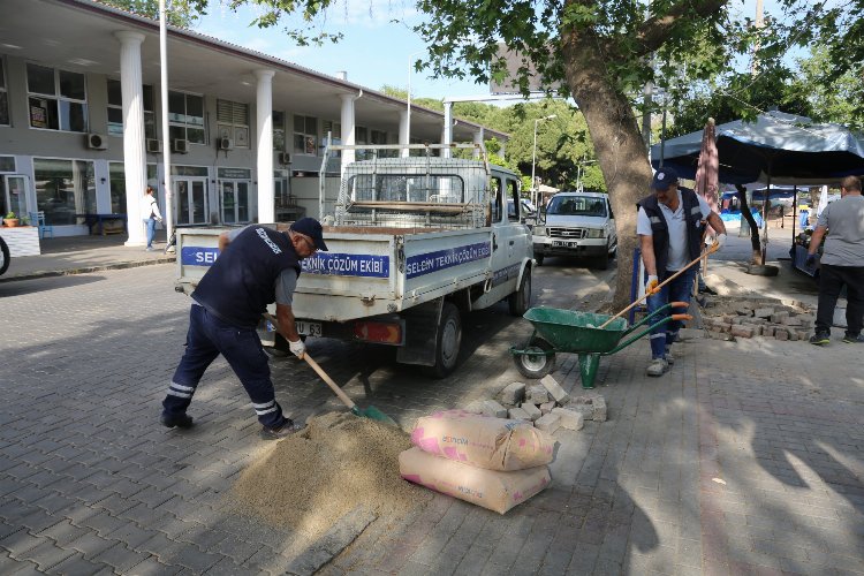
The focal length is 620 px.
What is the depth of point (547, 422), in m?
4.727
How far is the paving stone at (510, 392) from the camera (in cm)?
521.5
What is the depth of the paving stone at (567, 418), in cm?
478.1
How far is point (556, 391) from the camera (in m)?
5.133
